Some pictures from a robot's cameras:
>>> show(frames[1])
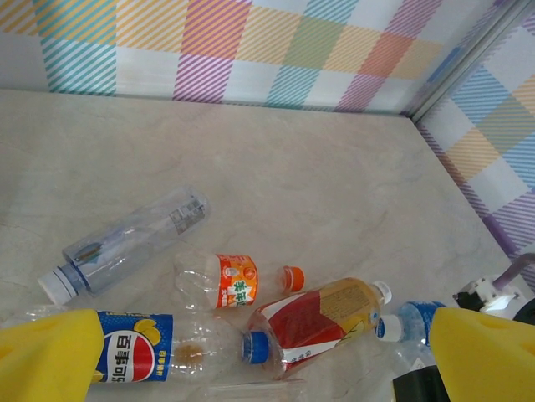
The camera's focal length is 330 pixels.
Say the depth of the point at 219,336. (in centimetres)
34.2 centimetres.
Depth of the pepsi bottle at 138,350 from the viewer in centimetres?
Its depth is about 26.6 centimetres.
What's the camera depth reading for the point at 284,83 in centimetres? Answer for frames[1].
Depth: 60.1 centimetres.
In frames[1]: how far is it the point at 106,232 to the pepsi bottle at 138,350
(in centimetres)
About 12.2 centimetres apart.
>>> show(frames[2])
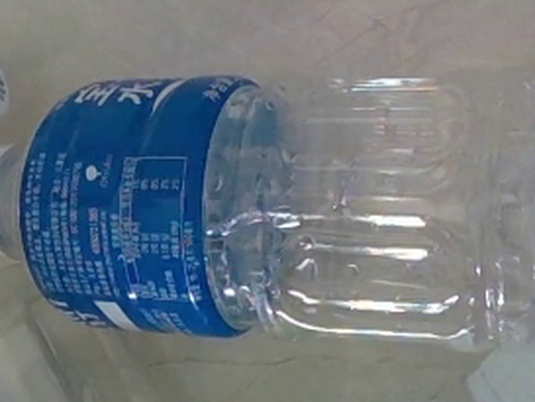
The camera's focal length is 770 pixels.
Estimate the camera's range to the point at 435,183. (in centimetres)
It's roughly 16.7 centimetres from the lens.
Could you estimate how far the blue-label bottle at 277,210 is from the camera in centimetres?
That's 16.7 centimetres.
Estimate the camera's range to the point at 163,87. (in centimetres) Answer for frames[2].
About 18.6 centimetres from the camera.
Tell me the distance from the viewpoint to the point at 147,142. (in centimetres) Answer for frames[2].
Roughly 17.3 centimetres.
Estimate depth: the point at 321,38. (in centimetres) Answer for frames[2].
About 22.2 centimetres.
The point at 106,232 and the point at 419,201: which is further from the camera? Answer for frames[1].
Probably the point at 419,201.
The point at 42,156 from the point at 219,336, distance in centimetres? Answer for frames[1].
Just about 30.3 centimetres.
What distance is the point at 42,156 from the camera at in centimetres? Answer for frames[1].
39.8 centimetres, roughly.
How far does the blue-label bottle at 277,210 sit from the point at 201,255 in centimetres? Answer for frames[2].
I get 1.9 centimetres.
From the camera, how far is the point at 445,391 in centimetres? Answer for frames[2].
21.7 centimetres or so.
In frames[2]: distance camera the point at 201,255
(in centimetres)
About 16.8 centimetres.
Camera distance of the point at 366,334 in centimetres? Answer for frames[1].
The point at 366,334 sits about 41.5 centimetres away.
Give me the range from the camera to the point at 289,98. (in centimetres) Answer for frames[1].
Close to 63.5 centimetres.
